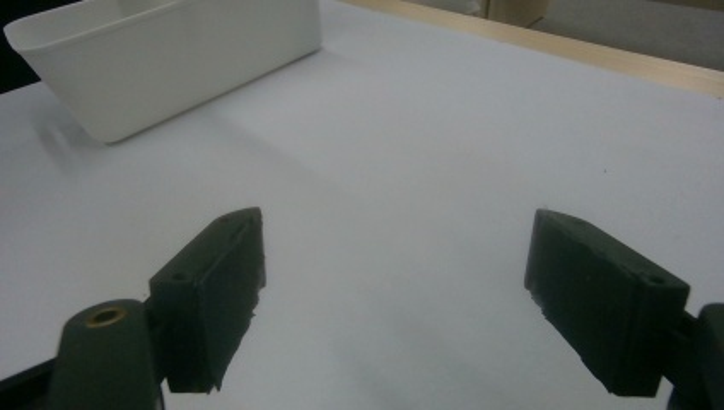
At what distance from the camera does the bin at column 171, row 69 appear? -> In this image, the depth of the bin at column 171, row 69 is roughly 33.6 cm.
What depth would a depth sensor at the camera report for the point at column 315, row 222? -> The distance from the camera to the point at column 315, row 222 is 25.2 cm.
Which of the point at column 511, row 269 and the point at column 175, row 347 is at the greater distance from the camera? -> Ranking the point at column 511, row 269 and the point at column 175, row 347 by depth, the farther comes out as the point at column 511, row 269.
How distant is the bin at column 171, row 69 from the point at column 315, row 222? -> The Euclidean distance from the point at column 315, row 222 to the bin at column 171, row 69 measures 21.4 cm.
